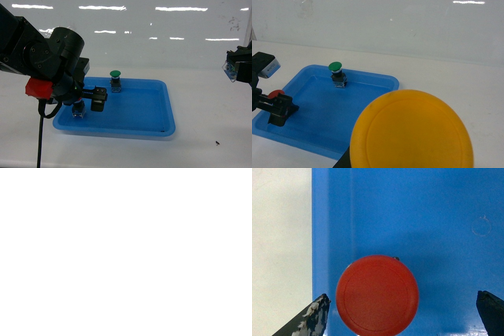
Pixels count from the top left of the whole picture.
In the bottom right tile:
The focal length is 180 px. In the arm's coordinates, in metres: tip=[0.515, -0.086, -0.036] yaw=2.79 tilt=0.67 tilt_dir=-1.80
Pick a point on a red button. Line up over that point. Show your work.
Red button: at (377, 297)
Going straight down, the gripper lands at: (403, 298)
Gap right in the image: about -0.012 m
Gap up in the image: about 0.003 m
Image right, in the arm's axes = (cos(yaw), sin(yaw)) = (cos(2.79), sin(2.79)) = (-0.939, 0.344)
Image up, in the arm's axes = (-sin(yaw), cos(yaw)) = (-0.344, -0.939)
Move = gap right * image right + gap up * image up = -0.012 * (-0.939, 0.344) + 0.003 * (-0.344, -0.939) = (0.010, -0.007) m
Target = tip + move = (0.515, -0.086) + (0.010, -0.007) = (0.525, -0.093) m
Distance to move = sqrt(0.010^2 + (-0.007)^2) = 0.012 m
Lined up to begin with (within 0.02 m)? 0.012 < 0.02, so yes
